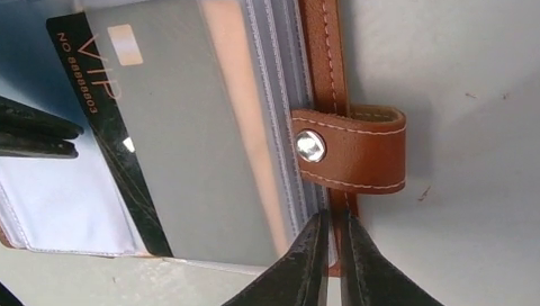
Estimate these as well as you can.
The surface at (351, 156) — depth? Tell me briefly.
Looks like 12.5 cm.
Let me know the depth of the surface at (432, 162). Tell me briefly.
Its depth is about 13.3 cm.
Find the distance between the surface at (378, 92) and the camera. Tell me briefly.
About 13.0 cm from the camera.
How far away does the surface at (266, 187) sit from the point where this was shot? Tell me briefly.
14.0 cm.
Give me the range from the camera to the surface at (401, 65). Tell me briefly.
Depth: 12.5 cm.
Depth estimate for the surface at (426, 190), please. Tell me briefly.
About 13.8 cm.
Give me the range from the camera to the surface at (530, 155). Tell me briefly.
The camera is 12.1 cm from the surface at (530, 155).
